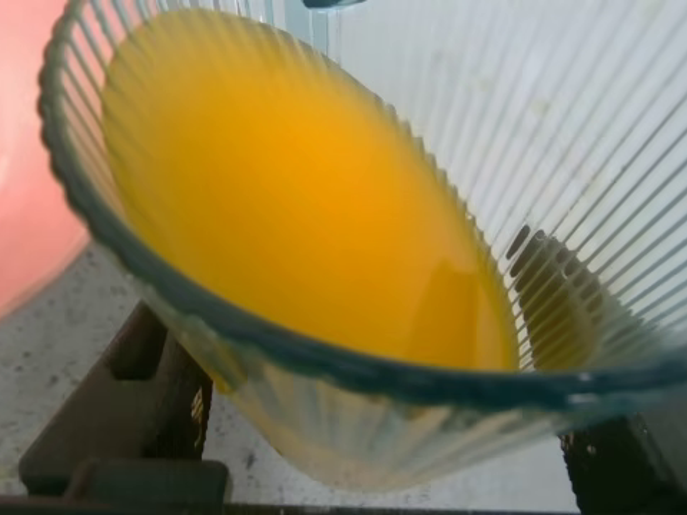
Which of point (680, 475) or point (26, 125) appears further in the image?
point (26, 125)

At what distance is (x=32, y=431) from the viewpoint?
147 mm

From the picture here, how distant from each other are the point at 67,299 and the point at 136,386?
0.116m

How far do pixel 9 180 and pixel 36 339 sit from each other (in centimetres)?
5.7

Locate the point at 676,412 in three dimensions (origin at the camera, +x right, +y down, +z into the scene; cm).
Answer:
(5.4, 2.5, 7.5)

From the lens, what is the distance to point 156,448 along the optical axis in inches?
2.69

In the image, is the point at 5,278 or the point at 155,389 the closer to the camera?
the point at 155,389

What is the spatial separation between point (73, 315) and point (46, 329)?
0.011 metres

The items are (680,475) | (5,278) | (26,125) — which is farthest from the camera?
(26,125)

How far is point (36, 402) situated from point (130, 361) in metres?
0.101

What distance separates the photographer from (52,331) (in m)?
0.162

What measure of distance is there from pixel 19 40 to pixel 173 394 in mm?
124

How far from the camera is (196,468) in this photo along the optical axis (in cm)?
6.2

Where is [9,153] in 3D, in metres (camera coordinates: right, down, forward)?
(-0.100, -0.031, 0.136)

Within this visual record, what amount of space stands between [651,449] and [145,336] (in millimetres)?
86

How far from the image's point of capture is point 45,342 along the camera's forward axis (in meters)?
0.158

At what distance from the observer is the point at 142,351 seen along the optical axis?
8.2cm

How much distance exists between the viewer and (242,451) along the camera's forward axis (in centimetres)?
20.5

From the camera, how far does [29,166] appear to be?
0.434ft

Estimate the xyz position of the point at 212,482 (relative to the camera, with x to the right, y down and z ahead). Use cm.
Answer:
(-1.8, 3.0, 6.1)

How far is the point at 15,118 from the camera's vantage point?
0.449 ft

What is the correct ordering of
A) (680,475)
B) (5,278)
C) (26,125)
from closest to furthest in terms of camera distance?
1. (680,475)
2. (5,278)
3. (26,125)
